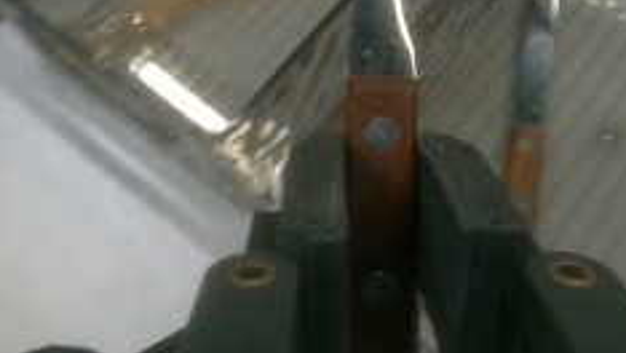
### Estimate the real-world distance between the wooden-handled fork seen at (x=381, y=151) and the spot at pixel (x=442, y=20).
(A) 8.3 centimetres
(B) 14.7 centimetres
(B)

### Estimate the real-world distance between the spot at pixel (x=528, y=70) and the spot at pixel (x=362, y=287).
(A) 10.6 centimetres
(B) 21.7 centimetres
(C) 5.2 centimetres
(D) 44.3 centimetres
(B)

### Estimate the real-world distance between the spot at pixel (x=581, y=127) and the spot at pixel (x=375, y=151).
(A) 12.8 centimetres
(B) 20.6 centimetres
(B)

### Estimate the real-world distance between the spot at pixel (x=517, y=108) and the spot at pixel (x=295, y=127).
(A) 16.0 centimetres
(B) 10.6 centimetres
(B)

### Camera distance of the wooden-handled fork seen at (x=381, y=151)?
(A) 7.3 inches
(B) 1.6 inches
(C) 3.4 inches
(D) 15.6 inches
(C)

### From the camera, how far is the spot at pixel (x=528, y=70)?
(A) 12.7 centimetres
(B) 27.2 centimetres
(B)

